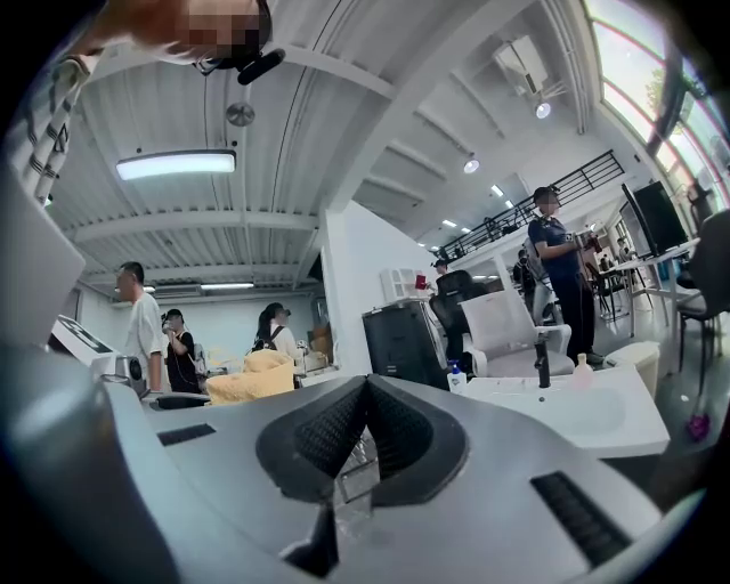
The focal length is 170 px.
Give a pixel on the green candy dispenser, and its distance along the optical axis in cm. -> Can't see any green candy dispenser.
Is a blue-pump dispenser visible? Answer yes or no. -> Yes.
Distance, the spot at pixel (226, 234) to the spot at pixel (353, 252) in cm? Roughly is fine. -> 213 centimeters.
